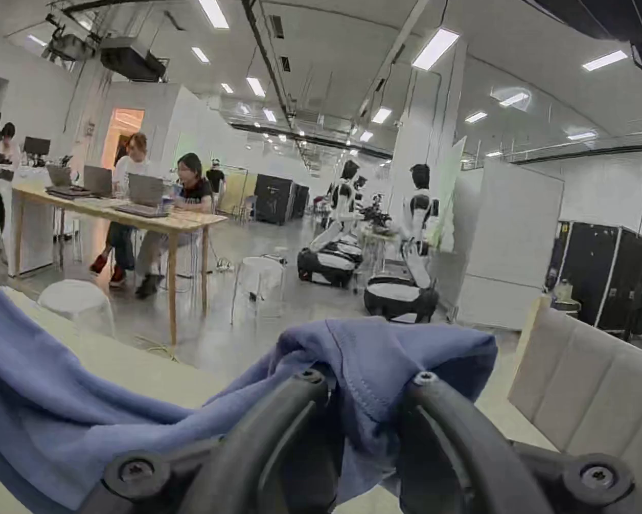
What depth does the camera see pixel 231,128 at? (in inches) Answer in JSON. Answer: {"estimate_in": 323.1}
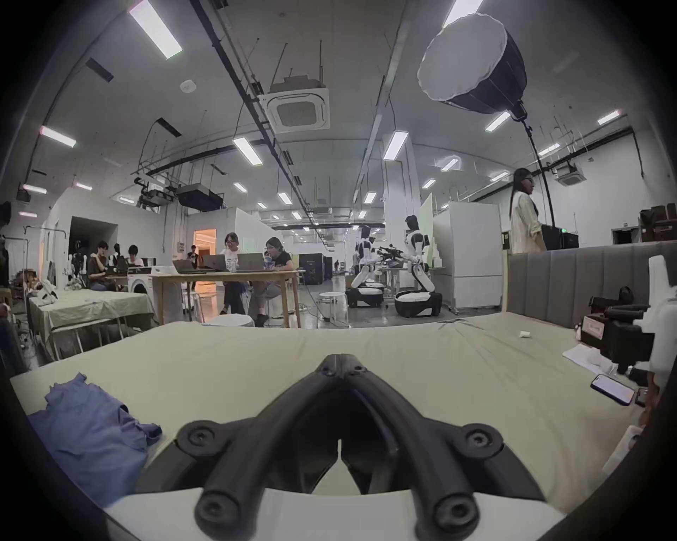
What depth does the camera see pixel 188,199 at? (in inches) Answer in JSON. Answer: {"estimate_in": 202.2}
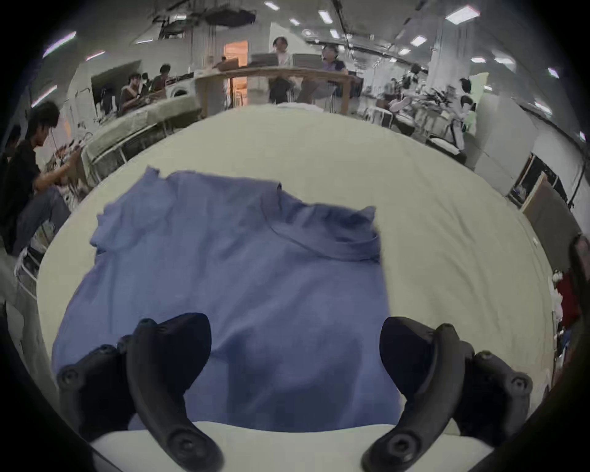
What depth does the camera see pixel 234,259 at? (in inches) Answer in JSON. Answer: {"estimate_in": 6.4}
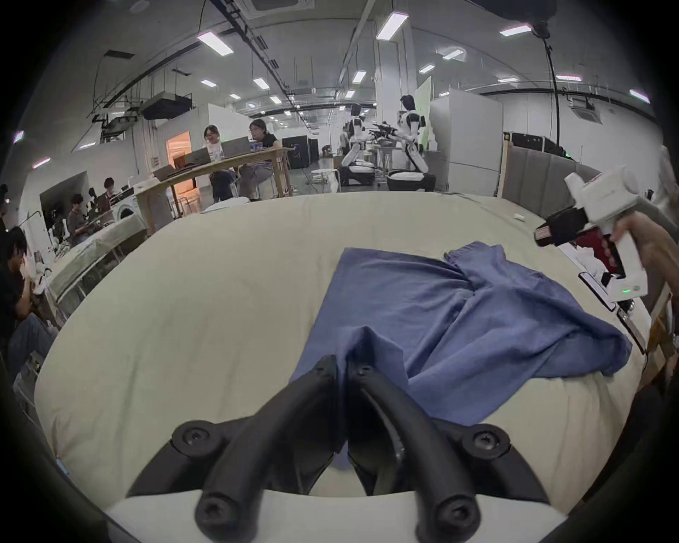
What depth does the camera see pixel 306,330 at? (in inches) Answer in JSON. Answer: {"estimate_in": 9.9}
